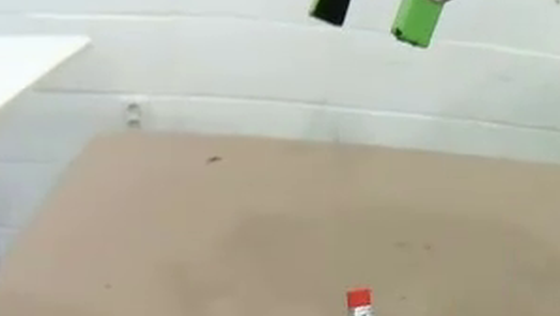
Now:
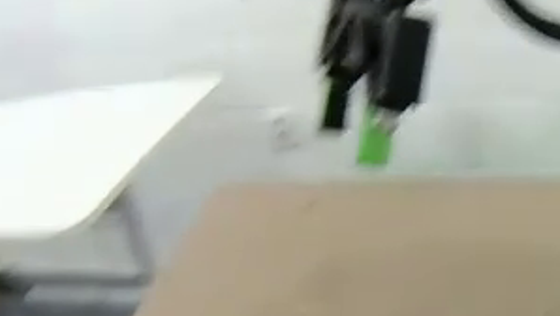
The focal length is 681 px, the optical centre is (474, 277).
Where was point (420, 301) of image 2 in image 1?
[368, 262]
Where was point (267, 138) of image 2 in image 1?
[120, 122]
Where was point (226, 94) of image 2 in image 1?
[82, 71]
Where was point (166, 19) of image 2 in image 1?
out of view
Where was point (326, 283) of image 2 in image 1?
[247, 236]
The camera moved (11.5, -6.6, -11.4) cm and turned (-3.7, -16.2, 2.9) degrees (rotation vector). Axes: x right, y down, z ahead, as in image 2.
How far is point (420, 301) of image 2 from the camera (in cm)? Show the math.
Same point in image 1: (368, 262)
Lens distortion: small
With the camera's turn undone = (368, 262) rotated by (3.7, 16.2, -2.9) degrees = (560, 218)
Disparity in x = 560 − 420 = 140 px
Pixels from centre = 560 − 474 = 86 px
Depth = (focal length × move right − pixels from centre × move ahead) ÷ disparity = (681 × 11.5 − 86 × (-11.4)) ÷ 140 = (7831.5 − (-980.4)) ÷ 140 = 8811.9 ÷ 140 = 62.9 cm
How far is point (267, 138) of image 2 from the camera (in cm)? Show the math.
Same point in image 1: (120, 122)
Lens distortion: too large to triangulate
Depth by eye ≈ 176.8 cm
